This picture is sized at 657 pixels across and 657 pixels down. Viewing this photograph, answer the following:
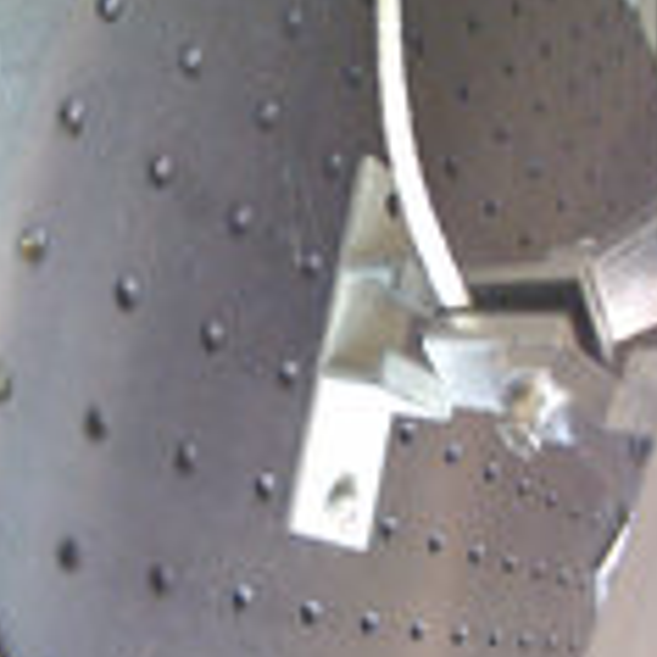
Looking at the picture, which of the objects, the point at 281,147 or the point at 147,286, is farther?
the point at 281,147

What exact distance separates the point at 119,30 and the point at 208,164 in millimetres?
35

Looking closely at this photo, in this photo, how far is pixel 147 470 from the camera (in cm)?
14.0

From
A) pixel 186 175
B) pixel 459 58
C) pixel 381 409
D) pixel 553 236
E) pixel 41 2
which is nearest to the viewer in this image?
pixel 41 2

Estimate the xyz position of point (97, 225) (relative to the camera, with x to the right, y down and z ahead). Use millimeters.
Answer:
(-55, -18, 133)

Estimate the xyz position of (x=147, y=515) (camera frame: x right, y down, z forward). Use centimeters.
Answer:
(-4.5, 3.5, 14.0)

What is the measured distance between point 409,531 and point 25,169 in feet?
0.47

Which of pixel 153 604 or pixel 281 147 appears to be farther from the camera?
pixel 281 147

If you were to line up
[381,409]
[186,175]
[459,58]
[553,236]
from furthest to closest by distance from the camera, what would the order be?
[553,236], [459,58], [381,409], [186,175]

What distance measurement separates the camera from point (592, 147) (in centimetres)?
27.5

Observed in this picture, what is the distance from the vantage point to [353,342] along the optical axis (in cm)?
17.7

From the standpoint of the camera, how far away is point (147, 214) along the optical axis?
140 mm

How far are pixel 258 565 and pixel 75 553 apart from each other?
5.2 cm

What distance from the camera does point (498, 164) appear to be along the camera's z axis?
225 millimetres

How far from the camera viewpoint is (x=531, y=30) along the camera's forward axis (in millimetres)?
242

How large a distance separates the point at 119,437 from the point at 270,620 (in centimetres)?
6.0

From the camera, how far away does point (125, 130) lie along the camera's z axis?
0.14 metres

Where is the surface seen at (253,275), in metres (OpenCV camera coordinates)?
(-0.020, -0.011, 0.159)

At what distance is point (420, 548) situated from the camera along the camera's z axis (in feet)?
0.65

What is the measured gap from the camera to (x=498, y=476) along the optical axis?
22.5 centimetres

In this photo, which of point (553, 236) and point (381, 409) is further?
point (553, 236)

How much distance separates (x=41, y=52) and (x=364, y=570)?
0.14 m

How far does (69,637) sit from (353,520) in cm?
8.6
